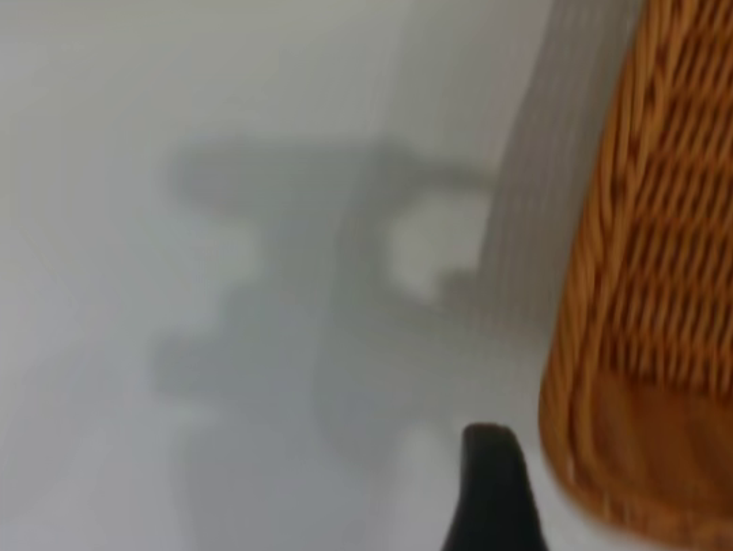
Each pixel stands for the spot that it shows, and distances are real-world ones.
direct distance the point at (386,494)–the point at (222,396):
8 centimetres
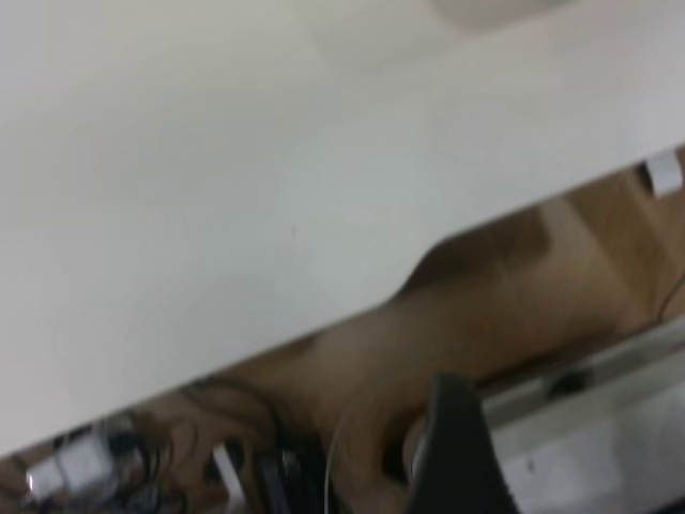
direct distance the point at (423,209)–the point at (102,62):
23 centimetres
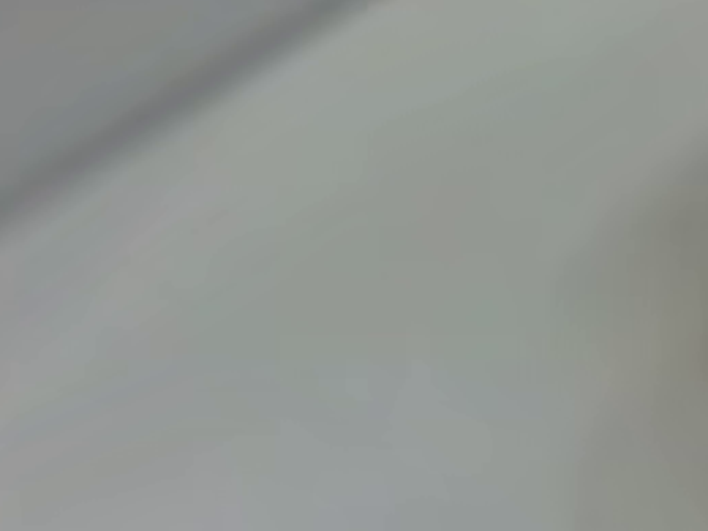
direct distance the point at (426,243)–the point at (671,17):
16 centimetres
